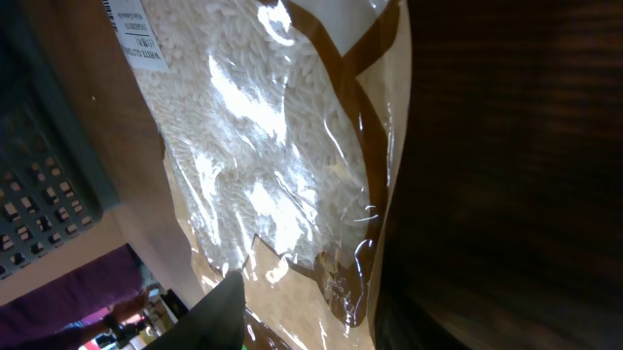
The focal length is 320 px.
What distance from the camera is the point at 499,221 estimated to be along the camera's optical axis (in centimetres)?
6.2

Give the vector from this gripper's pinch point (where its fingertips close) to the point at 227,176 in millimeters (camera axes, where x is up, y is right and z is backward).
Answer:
(34, -28, -14)

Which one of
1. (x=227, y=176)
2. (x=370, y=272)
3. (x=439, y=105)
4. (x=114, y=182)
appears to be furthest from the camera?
(x=114, y=182)

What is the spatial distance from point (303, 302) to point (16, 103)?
486 millimetres

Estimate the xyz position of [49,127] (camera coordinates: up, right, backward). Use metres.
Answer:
(0.063, -0.356, -0.429)

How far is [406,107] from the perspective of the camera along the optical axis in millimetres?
63

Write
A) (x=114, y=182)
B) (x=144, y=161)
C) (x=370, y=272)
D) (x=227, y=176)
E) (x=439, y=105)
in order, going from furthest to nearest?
(x=114, y=182)
(x=144, y=161)
(x=227, y=176)
(x=370, y=272)
(x=439, y=105)

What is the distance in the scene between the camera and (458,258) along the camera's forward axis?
2.85 inches

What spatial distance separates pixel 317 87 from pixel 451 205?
0.038 metres

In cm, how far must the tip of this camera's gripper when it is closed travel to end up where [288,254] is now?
1.3

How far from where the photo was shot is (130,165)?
1.030 feet

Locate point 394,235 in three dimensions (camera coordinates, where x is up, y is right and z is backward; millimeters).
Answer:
(-17, 23, -85)

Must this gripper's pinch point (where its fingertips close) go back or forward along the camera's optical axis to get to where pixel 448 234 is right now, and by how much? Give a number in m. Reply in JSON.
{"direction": "back", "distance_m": 0.023}

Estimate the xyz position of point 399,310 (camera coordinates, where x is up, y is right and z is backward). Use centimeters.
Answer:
(-3.0, 2.0, -6.9)

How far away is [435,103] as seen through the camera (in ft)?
0.200

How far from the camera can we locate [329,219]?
83 millimetres

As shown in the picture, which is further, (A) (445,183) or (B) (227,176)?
(B) (227,176)

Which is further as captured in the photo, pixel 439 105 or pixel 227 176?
pixel 227 176

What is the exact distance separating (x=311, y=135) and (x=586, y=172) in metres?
0.051

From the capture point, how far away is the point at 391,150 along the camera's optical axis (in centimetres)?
6.7

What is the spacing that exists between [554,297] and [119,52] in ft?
0.743

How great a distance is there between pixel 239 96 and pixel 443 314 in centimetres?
8.0

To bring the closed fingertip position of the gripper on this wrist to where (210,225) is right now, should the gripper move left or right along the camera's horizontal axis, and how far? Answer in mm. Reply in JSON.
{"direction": "left", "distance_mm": 41}

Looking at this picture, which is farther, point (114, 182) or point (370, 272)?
point (114, 182)

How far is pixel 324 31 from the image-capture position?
61 millimetres

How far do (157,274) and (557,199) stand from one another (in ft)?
2.146

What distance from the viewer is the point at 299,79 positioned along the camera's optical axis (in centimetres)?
7.0
